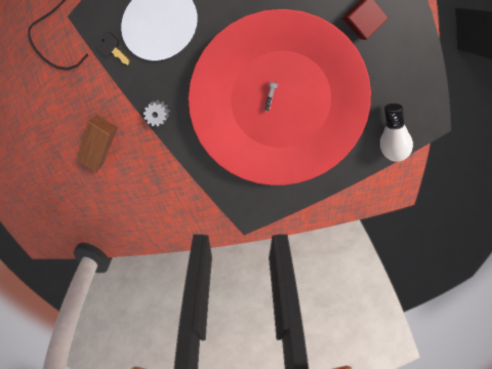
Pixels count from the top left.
Check: the gear lies to the left of the end effector?
Answer: Yes
Check: the bolt lies to the left of the end effector?
Answer: No
Check: the block at (96, 142) lies to the left of the end effector?
Answer: Yes
Check: the bulb lies to the left of the end effector?
Answer: No
